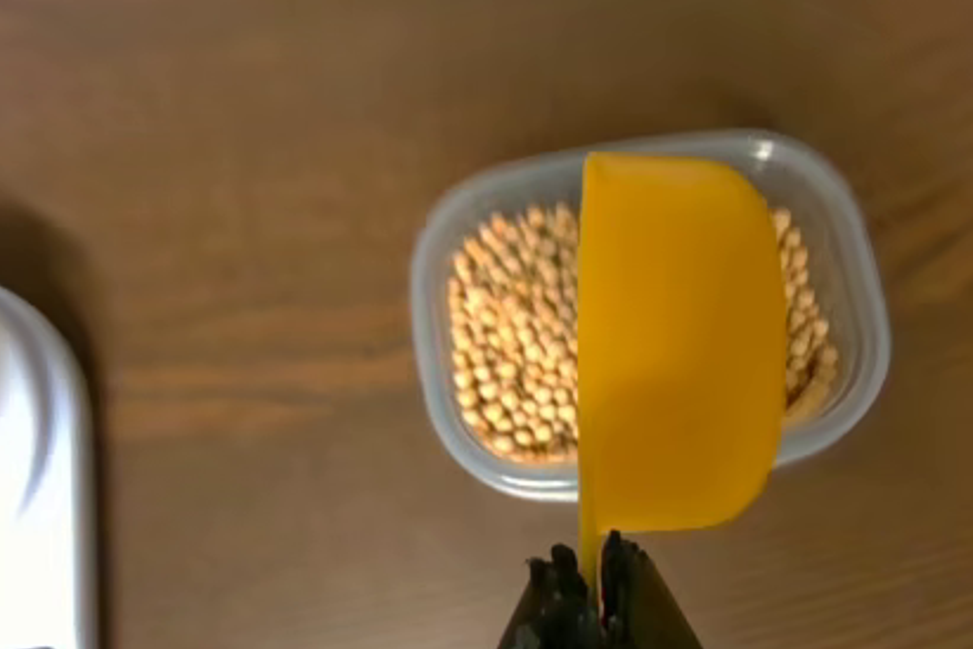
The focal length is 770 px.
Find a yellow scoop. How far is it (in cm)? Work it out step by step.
Position in the image: (680, 275)
Edge pixels: (578, 368), (782, 368)
Span in pixels = 782 - 578 = 204 px
True span: about 2.8 cm
Distance = focal length * true span / span in pixels = 770 * 2.8 / 204 = 10.6 cm
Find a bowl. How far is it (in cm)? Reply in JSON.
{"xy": [801, 185], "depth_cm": 28.0}
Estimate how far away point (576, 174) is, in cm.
27.7
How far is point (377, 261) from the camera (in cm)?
34.5
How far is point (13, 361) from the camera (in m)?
0.297
